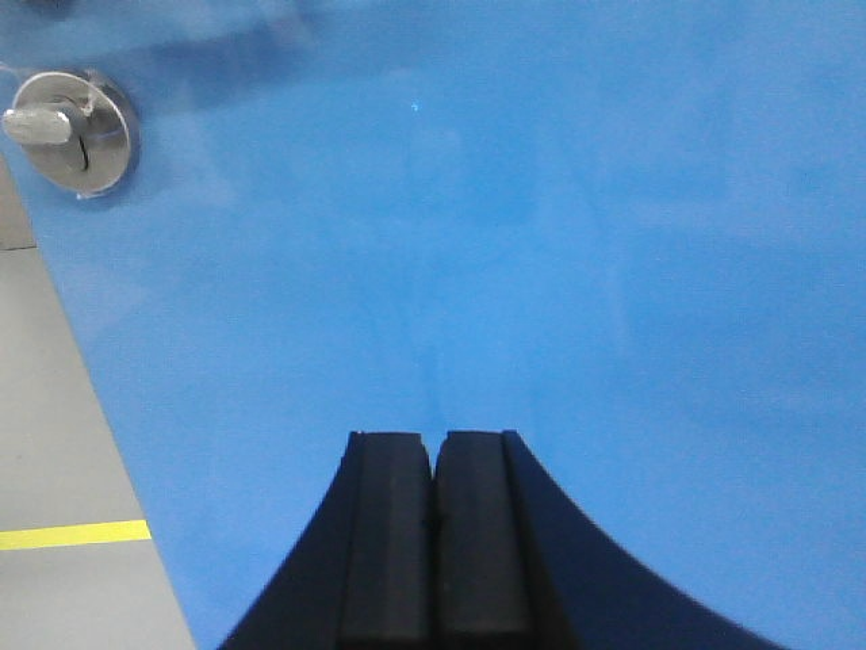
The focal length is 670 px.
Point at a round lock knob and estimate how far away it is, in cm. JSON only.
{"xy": [71, 121], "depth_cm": 28.1}
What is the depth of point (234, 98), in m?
0.318
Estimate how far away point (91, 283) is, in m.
0.342
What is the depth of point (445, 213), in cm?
33.2
